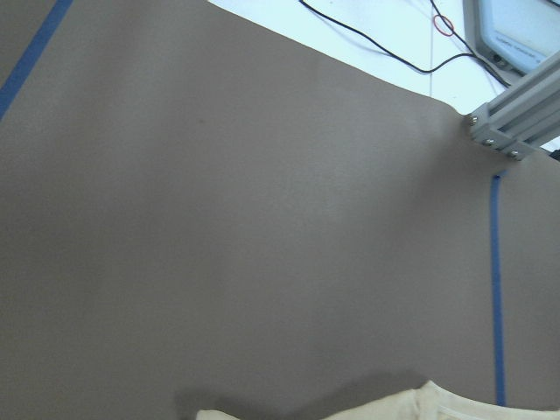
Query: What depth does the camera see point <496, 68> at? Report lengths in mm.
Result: 652 millimetres
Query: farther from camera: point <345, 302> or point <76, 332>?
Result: point <345, 302>
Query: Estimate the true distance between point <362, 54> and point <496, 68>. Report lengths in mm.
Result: 254 millimetres
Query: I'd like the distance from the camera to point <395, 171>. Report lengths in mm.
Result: 355 millimetres
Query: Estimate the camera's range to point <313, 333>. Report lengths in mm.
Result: 275 millimetres
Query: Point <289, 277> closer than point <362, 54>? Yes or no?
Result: yes
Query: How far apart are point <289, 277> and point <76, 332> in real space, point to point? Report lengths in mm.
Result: 134 millimetres
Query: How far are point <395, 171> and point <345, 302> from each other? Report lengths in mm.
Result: 130 millimetres
